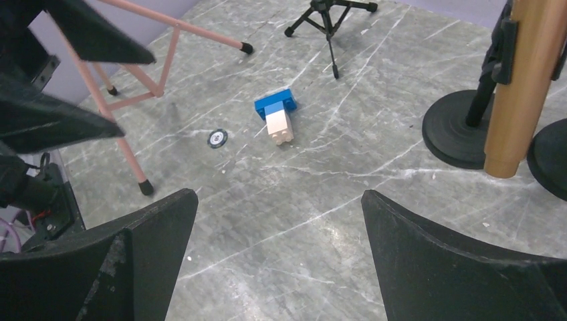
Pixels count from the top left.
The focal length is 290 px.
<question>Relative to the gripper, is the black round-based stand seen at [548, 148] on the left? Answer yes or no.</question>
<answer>no</answer>
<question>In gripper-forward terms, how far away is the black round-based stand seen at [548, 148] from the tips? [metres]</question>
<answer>I'd say 0.139 m.</answer>
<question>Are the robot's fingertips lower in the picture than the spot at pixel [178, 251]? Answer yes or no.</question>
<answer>No.</answer>
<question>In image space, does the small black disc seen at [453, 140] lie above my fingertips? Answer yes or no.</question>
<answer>Yes.</answer>
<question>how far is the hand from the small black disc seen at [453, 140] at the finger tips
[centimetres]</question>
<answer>Roughly 30.7 cm.</answer>
